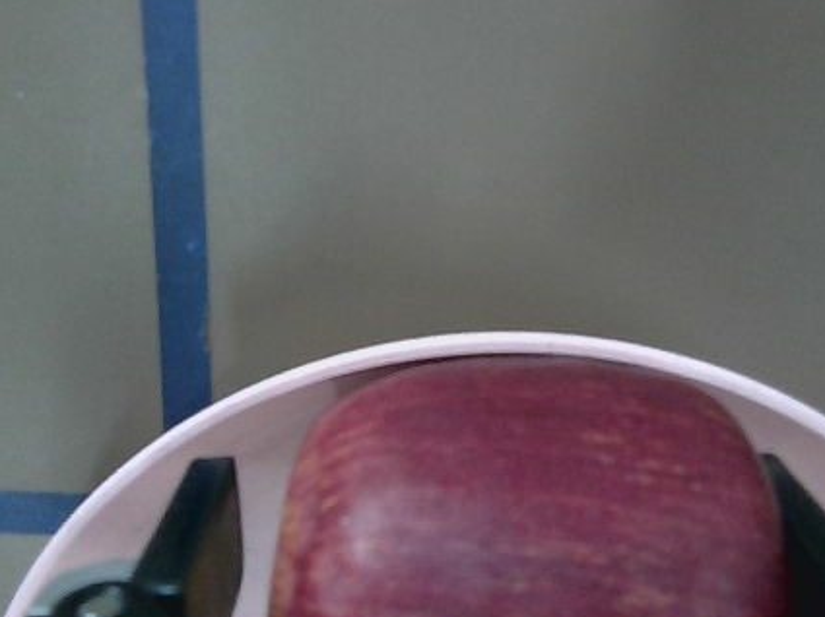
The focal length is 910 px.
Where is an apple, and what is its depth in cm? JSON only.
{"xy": [530, 544], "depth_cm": 10.4}
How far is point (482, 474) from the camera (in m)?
0.108
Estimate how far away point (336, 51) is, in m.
0.159
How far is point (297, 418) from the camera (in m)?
0.155
